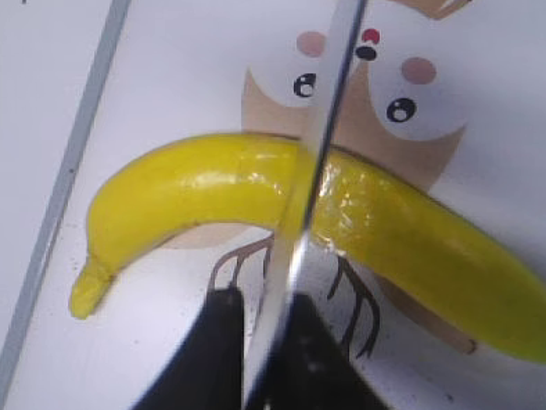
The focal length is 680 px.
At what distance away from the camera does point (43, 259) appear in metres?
0.285

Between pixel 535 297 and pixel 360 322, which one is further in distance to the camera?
pixel 360 322

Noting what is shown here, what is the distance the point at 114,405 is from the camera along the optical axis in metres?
0.280

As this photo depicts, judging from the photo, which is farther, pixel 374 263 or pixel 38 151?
pixel 38 151

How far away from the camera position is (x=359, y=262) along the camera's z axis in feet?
0.811

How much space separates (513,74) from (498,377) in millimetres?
116

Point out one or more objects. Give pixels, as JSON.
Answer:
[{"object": "blade", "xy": [330, 114]}]

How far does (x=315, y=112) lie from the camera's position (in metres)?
0.267

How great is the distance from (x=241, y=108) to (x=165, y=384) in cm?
19.8

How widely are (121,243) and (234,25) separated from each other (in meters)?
0.100

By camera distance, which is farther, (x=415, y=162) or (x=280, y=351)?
(x=415, y=162)

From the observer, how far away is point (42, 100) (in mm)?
292

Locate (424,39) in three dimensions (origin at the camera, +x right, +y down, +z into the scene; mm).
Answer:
(60, -66, 270)

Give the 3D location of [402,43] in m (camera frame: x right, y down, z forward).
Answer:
(0.052, -0.064, 0.270)

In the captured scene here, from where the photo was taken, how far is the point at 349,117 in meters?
0.271

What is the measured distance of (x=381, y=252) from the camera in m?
0.240

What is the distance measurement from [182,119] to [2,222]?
0.092 metres

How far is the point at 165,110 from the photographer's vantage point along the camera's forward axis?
281 mm
